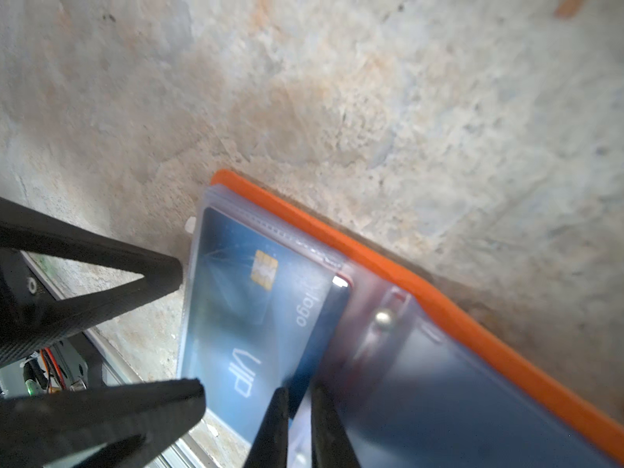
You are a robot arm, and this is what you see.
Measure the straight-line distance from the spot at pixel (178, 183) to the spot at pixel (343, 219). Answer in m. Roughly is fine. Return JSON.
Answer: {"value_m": 0.07}
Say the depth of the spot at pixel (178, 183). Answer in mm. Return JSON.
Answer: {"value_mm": 109}
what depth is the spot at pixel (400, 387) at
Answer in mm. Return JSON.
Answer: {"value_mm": 70}
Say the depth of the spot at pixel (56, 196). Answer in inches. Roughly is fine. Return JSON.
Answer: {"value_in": 7}
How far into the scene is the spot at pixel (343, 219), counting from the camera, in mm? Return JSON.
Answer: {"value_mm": 78}
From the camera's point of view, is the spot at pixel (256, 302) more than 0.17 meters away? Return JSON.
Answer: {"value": false}
